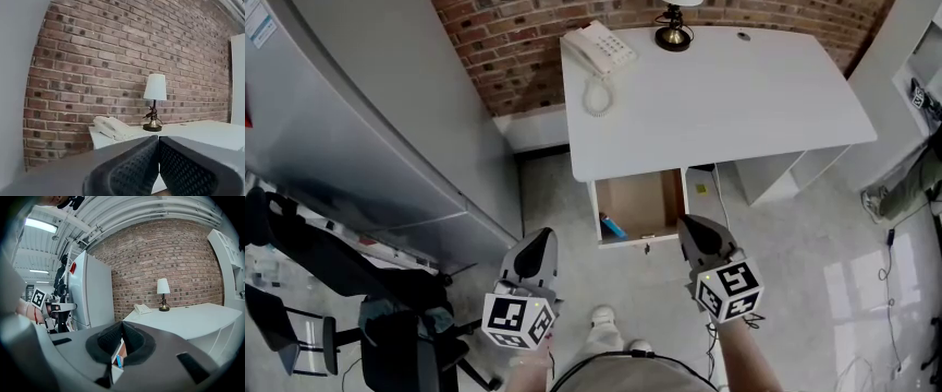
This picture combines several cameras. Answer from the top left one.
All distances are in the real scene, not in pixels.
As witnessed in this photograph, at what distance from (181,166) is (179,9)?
55.24 inches

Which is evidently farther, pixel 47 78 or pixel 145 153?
pixel 47 78

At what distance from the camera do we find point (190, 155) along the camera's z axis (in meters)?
0.075

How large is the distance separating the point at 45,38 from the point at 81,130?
576 millimetres

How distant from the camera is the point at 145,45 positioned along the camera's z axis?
3.058ft

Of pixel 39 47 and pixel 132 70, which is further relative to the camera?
pixel 132 70

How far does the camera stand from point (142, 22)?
35.66 inches

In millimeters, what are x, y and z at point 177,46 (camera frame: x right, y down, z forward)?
(485, -460, 1048)

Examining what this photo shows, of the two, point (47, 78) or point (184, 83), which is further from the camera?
point (184, 83)

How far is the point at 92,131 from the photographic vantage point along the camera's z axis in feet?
2.482

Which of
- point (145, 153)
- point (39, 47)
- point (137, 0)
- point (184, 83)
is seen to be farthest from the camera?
point (184, 83)

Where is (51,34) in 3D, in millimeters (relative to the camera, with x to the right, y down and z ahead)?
(-437, -351, 713)

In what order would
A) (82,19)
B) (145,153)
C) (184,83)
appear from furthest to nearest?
1. (184,83)
2. (82,19)
3. (145,153)

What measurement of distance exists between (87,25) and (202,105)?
1.274 m

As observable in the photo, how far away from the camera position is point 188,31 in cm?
108.3

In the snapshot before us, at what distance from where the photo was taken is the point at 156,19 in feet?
3.105

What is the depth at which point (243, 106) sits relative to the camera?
1.212 meters

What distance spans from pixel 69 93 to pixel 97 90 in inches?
6.82

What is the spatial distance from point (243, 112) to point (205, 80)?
2.280 feet

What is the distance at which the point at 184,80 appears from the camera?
3.614 feet

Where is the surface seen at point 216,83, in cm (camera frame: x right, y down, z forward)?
(109.6, -14.4, 130.3)

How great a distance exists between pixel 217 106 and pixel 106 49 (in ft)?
4.584

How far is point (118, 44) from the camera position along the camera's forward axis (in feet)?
2.824
